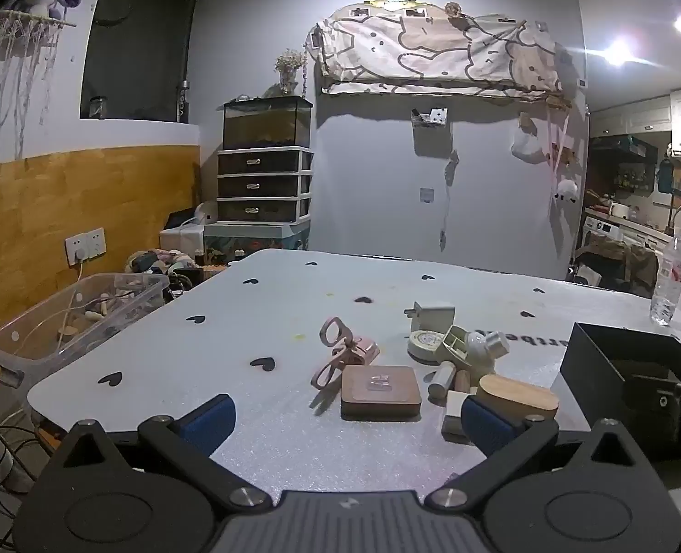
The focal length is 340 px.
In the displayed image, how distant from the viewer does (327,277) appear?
66.8cm

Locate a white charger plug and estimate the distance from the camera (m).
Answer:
(434, 315), 0.435 m

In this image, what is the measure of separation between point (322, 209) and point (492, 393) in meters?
1.212

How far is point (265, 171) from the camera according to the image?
46.82 inches

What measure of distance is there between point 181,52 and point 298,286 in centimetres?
147.3

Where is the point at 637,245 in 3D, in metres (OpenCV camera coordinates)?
(1.269, -0.185, 1.058)

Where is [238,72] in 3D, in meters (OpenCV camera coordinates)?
(-0.454, -0.928, 1.293)

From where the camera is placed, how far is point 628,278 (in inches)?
42.03

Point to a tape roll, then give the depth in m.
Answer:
(425,343), 0.396 m

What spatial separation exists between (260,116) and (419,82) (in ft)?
2.004

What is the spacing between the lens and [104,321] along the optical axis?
45.7 cm

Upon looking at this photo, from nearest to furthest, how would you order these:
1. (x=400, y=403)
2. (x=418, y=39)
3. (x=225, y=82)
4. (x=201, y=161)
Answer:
(x=400, y=403), (x=418, y=39), (x=225, y=82), (x=201, y=161)

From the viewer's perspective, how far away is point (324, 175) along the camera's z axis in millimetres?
1375

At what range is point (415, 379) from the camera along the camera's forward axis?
0.324m

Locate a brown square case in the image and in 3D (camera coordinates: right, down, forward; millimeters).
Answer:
(380, 393), at (37, 108, 305)

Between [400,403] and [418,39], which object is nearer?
[400,403]

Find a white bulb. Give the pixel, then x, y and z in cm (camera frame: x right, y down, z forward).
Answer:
(480, 345), at (15.5, 7.4, 35.1)

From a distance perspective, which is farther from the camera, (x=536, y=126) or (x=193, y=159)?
(x=193, y=159)

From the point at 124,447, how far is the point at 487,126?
1.417 metres

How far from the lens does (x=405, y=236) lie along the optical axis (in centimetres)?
137.3

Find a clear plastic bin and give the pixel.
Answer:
[74,318]

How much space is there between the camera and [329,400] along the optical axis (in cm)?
31.6

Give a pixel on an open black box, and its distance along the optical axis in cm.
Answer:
(624,350), 33.3 cm
